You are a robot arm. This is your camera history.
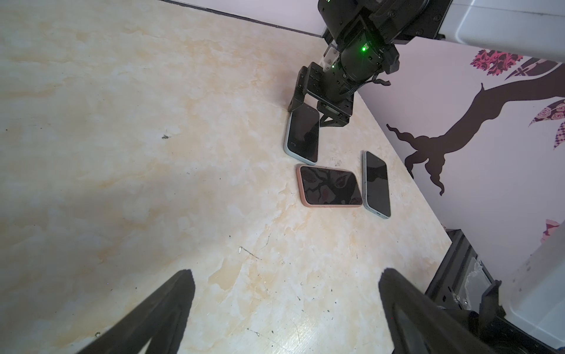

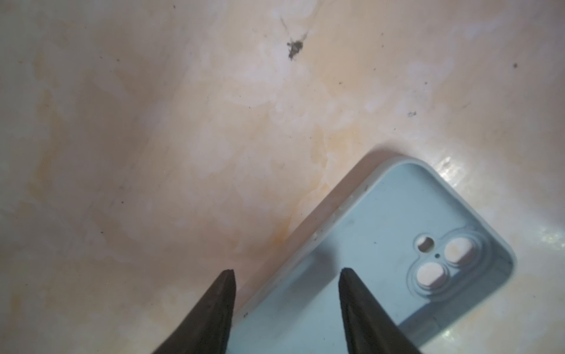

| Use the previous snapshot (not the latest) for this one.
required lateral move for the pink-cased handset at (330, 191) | Right |
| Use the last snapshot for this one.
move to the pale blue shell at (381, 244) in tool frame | Right by 2 inches / up by 0 inches / forward by 1 inch |
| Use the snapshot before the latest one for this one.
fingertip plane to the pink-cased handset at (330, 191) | 10 inches |
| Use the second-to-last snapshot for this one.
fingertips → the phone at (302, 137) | 13 inches |
